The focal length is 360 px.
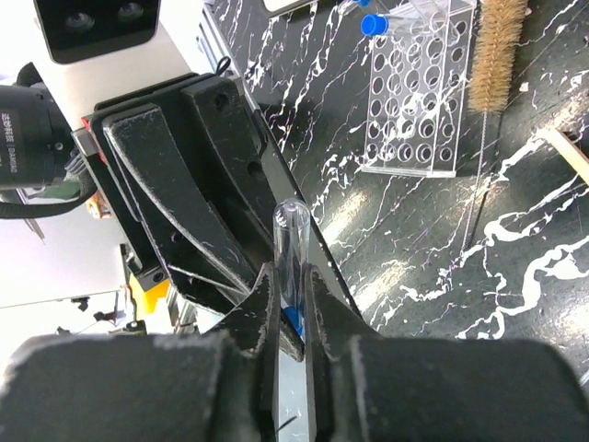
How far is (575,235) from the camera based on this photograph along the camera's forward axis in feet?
0.732

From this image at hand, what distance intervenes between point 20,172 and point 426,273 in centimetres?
30.0

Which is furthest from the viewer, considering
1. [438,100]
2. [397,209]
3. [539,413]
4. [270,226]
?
[397,209]

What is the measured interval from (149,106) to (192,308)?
0.863m

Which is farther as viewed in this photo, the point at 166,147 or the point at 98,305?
the point at 98,305

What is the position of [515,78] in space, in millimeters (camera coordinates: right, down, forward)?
(150, -101, 246)

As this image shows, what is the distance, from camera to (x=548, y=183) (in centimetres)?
23.4

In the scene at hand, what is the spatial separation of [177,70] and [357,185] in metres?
0.258

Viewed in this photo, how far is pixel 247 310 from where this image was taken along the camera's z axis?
0.096 m

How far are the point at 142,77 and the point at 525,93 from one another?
23.9cm

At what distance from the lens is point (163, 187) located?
0.144m

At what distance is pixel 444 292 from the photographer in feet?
1.003

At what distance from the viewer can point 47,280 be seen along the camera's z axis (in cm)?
189.1

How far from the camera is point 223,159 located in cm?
15.6

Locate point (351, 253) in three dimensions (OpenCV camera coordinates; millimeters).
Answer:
(59, 32, 403)

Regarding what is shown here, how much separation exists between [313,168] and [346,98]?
96mm

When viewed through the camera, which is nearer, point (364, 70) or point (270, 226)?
point (270, 226)

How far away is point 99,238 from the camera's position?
205.5 centimetres

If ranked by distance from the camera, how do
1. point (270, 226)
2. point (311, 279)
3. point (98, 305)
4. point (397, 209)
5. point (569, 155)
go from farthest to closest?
1. point (98, 305)
2. point (397, 209)
3. point (569, 155)
4. point (270, 226)
5. point (311, 279)

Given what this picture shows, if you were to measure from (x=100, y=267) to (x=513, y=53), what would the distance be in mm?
2264

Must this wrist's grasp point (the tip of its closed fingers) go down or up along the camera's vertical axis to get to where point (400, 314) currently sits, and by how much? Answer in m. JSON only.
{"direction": "down", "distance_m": 0.067}

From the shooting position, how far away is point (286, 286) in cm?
13.5

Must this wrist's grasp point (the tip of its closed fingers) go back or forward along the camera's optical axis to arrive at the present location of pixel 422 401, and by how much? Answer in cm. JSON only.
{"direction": "back", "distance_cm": 11.3}

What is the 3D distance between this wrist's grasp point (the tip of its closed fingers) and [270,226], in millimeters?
26

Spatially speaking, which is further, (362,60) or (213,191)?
(362,60)

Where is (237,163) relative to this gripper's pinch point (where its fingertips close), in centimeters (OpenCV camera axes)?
(-2.5, -4.7, 1.2)

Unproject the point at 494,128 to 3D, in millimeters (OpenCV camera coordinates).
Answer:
(143, -70, 260)
